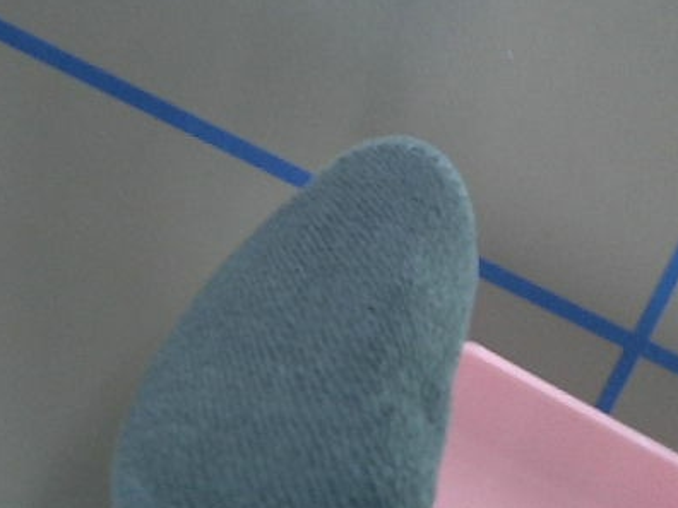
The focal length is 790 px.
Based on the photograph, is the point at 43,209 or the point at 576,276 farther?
the point at 576,276

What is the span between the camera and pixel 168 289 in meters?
0.411

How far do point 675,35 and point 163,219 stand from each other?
0.292 m

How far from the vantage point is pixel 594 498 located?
1.479 feet

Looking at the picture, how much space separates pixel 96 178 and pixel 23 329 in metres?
0.087

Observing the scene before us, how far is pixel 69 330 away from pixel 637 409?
1.020ft

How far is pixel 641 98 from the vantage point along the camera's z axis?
433 millimetres

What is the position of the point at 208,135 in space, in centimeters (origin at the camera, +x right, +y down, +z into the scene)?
(-6.8, -6.1, 40.5)

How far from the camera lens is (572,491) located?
0.448 m

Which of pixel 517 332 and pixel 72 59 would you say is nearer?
pixel 72 59

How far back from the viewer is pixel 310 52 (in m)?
0.407

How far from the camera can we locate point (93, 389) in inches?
16.21

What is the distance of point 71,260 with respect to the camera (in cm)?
40.3

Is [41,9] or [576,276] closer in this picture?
[41,9]

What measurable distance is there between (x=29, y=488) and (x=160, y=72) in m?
0.227

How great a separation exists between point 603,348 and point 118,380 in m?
0.262

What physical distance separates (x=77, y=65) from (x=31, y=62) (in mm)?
23

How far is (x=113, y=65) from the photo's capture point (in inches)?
15.53

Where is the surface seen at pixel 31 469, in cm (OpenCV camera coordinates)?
(-16.1, 11.3, 41.2)

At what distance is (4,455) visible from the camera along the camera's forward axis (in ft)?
1.343

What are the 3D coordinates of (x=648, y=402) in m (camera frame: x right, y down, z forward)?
(0.170, 0.082, 0.452)
